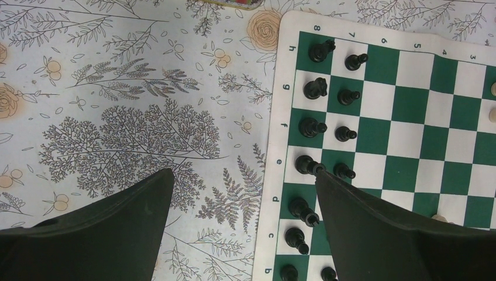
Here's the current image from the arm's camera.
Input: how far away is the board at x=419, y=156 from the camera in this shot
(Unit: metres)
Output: The range from the camera to the board at x=419, y=156 is 0.271 m.
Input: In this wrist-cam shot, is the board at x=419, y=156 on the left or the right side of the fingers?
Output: To bring the tool in line with the board at x=419, y=156, nudge it right.
